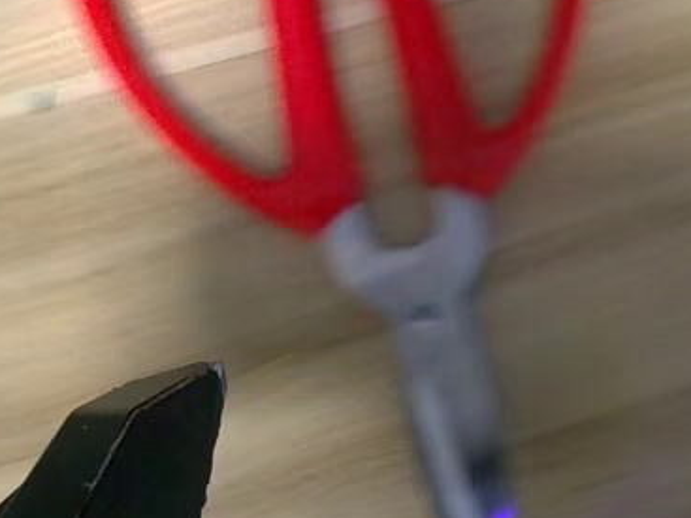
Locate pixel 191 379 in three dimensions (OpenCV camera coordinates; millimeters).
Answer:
(-19, 15, 94)

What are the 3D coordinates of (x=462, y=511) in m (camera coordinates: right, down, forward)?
(0.019, 0.042, 0.120)

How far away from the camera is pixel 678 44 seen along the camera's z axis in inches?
5.44

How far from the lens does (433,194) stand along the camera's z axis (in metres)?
0.129

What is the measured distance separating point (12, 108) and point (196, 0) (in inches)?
1.50

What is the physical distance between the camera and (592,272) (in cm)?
13.2

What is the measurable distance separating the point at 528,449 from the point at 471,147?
5.4 centimetres

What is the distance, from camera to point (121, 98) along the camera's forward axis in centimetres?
14.0

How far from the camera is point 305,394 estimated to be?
133 mm

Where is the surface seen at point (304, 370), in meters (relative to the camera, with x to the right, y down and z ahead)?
(-0.007, 0.020, 0.134)

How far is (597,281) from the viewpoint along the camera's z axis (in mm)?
132

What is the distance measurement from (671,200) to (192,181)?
88mm

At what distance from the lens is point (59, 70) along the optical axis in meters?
0.141

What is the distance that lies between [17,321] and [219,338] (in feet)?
0.117

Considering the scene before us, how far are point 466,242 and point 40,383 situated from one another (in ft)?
0.260

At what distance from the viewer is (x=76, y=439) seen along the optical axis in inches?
2.87

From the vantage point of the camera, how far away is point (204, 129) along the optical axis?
13.4cm

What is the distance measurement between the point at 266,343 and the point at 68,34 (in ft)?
0.218
